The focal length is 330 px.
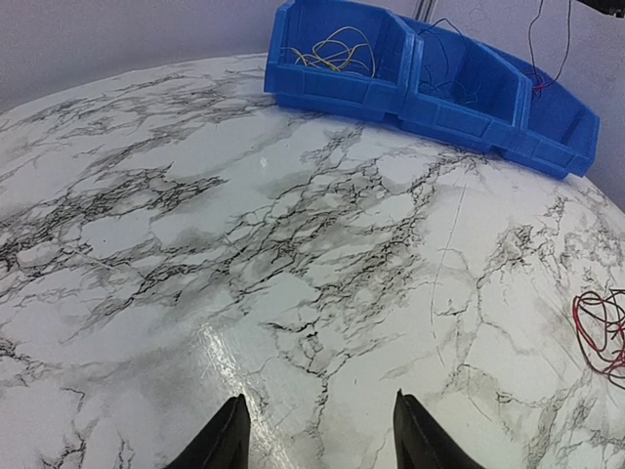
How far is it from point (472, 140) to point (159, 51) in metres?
0.48

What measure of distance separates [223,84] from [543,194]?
44.2 centimetres

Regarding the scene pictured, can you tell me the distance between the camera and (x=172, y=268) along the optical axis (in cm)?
20.0

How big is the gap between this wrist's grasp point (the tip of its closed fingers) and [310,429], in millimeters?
72

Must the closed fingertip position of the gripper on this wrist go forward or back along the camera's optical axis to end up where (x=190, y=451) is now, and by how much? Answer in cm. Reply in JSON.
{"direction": "back", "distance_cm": 3.2}

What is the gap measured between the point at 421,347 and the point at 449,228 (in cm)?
12.1

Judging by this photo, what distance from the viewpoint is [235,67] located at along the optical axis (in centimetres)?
44.1

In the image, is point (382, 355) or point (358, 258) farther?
point (358, 258)

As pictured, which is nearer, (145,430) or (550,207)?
(145,430)

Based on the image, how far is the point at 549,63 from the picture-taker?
46.5 centimetres

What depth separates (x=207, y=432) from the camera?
2.76 inches

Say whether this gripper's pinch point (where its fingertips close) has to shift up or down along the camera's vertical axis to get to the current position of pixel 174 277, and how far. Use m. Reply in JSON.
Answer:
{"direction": "up", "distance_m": 0.030}

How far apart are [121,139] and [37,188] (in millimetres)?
100

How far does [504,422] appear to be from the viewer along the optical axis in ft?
0.53

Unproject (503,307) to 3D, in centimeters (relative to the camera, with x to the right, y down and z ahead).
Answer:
(14.1, 5.1, 22.3)

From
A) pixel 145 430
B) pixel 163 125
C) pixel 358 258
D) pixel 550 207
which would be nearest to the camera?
pixel 145 430

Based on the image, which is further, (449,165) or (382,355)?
(449,165)

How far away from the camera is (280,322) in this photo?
0.620 feet

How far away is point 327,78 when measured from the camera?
318mm

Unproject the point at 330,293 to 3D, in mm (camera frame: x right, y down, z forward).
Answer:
(7, 33, 208)

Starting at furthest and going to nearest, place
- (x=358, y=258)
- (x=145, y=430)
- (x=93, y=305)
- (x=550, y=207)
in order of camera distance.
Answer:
(x=550, y=207) → (x=358, y=258) → (x=93, y=305) → (x=145, y=430)

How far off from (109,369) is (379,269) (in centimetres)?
18.4

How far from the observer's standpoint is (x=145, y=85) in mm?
371

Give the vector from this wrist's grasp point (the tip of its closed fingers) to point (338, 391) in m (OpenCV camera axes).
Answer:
(0.010, 0.028, 0.074)

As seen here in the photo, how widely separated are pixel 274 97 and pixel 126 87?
0.687ft

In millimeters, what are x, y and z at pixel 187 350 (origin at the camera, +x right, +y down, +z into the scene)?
(-73, 60, 166)

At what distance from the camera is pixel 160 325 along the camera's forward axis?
0.17 metres
